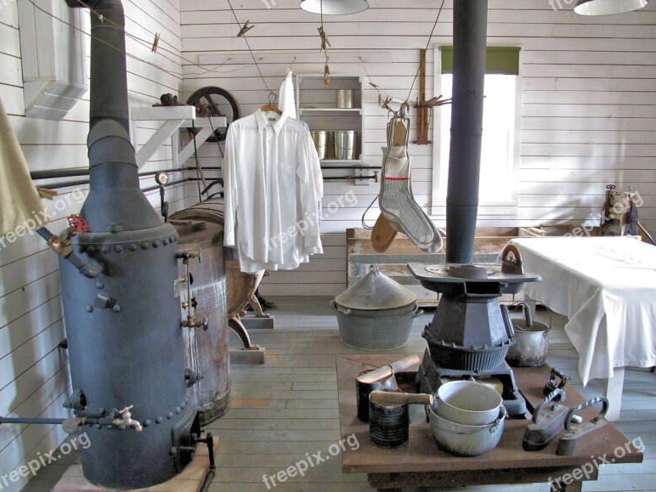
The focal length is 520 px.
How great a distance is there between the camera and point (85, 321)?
6.82 ft

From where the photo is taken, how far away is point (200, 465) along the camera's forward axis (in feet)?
7.94

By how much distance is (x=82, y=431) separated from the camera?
2209mm

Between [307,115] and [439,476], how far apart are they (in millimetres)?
3909

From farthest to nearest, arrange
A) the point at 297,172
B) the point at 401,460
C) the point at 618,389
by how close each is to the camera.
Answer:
the point at 297,172, the point at 618,389, the point at 401,460

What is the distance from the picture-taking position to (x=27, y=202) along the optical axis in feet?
6.15

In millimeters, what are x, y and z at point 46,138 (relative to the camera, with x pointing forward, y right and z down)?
(2570, -1375, -527)

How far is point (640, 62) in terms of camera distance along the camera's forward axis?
203 inches

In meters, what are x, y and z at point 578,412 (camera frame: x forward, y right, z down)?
(2.23, 1.07, 0.71)

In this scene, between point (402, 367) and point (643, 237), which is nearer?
point (402, 367)

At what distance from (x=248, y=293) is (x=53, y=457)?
5.09 feet

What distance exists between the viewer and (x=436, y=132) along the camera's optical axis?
5.17 meters

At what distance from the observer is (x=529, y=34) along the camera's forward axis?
5.08m

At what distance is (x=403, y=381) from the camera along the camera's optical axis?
2.67m

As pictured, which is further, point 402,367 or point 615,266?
point 615,266

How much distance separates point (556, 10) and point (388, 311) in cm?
346

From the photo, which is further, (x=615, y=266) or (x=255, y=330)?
(x=255, y=330)

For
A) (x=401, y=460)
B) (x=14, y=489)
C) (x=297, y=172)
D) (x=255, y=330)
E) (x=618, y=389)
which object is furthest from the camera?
(x=255, y=330)

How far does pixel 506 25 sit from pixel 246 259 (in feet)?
11.7

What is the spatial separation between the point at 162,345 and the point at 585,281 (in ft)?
6.93

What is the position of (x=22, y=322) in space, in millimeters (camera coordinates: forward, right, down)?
(2408, -1399, 351)

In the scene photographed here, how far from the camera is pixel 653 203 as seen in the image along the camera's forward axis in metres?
5.35

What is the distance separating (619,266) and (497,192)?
2.50 metres
